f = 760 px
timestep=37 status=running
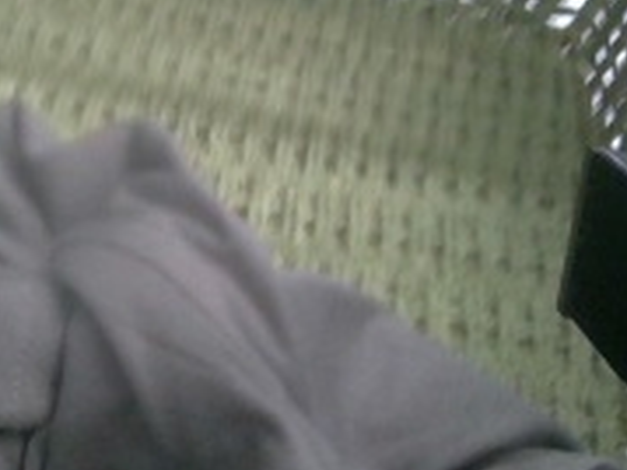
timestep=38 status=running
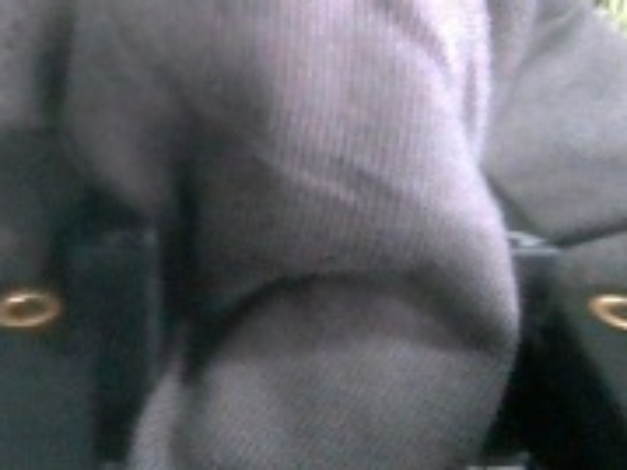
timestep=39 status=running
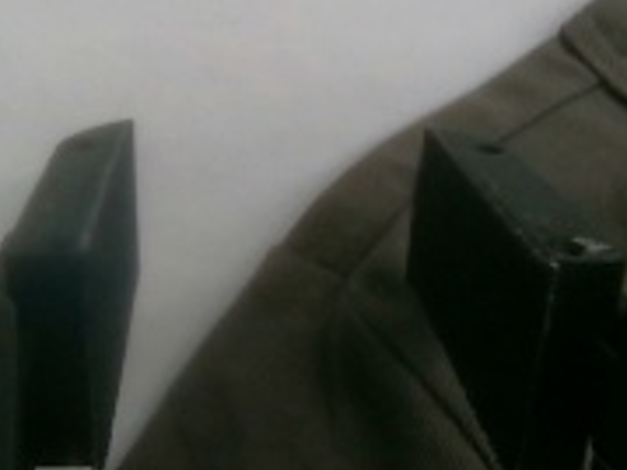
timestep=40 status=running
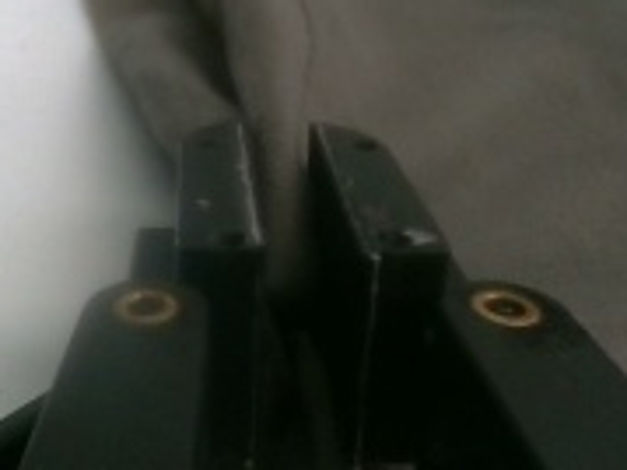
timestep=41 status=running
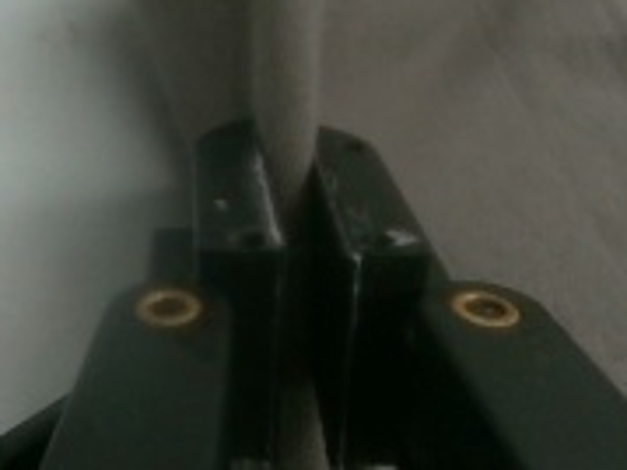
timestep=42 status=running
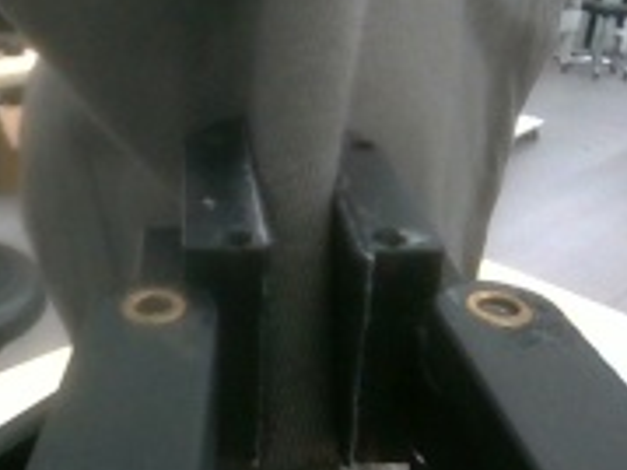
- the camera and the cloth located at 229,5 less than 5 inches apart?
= yes
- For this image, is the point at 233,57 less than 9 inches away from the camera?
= yes
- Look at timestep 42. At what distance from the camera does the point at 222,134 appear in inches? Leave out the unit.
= 3.9
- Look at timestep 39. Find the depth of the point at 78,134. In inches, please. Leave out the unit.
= 4.5
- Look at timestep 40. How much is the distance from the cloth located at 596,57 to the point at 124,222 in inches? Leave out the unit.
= 5.2
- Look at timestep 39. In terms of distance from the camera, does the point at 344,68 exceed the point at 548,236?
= yes
